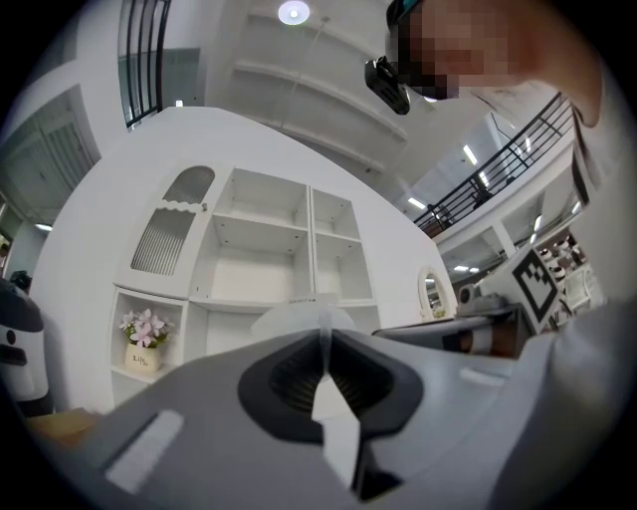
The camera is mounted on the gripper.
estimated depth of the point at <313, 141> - 402.0 centimeters
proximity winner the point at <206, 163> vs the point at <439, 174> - The point at <206, 163>
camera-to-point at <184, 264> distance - 37.1 centimeters
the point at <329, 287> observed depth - 84.4 centimeters
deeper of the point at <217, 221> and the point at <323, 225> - The point at <323, 225>
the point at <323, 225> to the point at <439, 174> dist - 599.4 centimeters
